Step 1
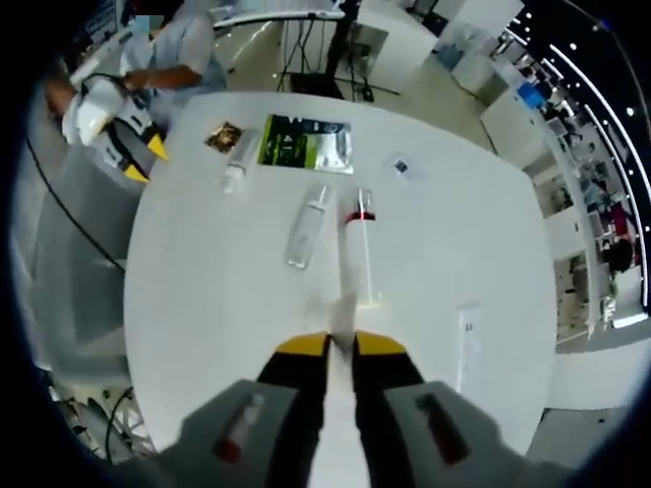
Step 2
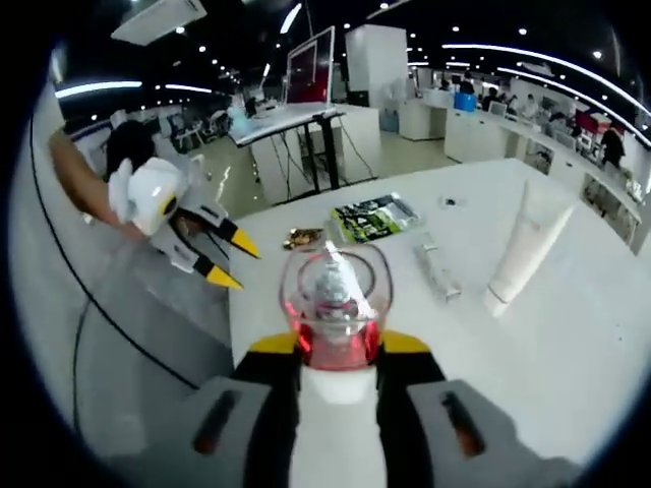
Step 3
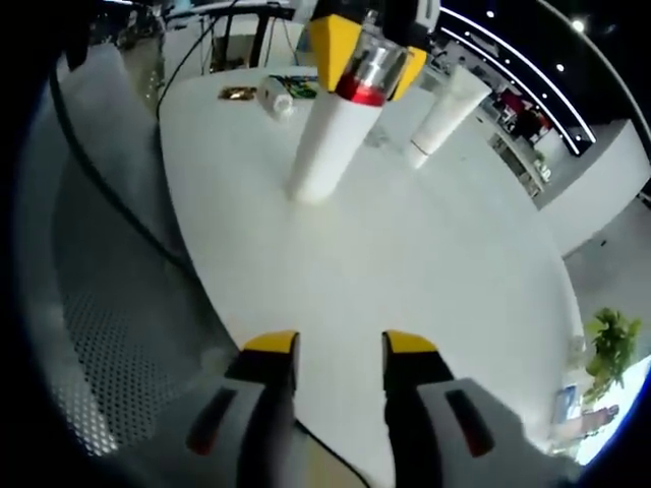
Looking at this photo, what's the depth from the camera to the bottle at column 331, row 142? 143 millimetres.
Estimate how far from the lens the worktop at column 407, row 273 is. 213 millimetres.
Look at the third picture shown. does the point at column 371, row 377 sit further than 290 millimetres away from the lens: No.
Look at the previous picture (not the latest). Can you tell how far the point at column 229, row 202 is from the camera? 2251 millimetres.
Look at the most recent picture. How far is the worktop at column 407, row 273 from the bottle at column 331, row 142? 148 millimetres.
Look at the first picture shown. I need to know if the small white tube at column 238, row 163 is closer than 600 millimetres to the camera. Yes.
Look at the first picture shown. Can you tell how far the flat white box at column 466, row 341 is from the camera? 314 millimetres.
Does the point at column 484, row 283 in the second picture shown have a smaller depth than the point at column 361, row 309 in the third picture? No.
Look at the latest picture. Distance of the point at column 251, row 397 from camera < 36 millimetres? No.
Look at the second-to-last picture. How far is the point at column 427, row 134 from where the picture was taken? 3357 millimetres.
